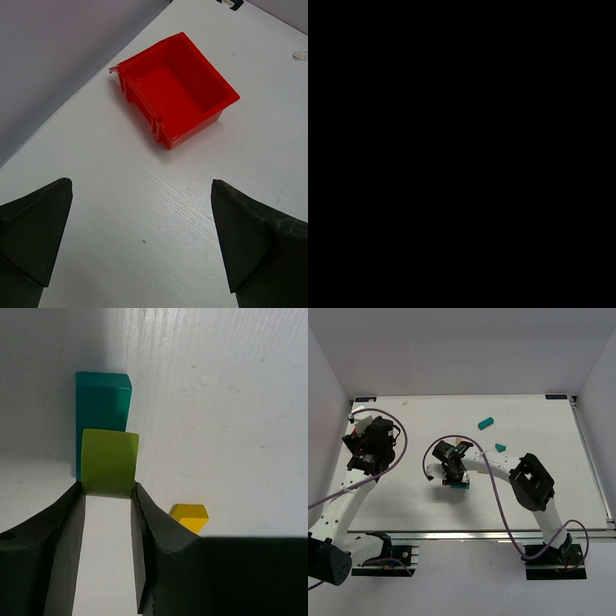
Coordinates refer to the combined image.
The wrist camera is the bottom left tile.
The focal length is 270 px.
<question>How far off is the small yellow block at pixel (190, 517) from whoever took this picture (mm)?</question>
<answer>203 millimetres or so.</answer>
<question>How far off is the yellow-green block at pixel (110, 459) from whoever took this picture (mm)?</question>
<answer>120 millimetres or so.</answer>
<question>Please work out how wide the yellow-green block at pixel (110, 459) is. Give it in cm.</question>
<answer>I'd estimate 2.5 centimetres.</answer>
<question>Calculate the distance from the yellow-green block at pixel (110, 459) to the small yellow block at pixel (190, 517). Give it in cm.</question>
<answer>About 11.1 centimetres.</answer>
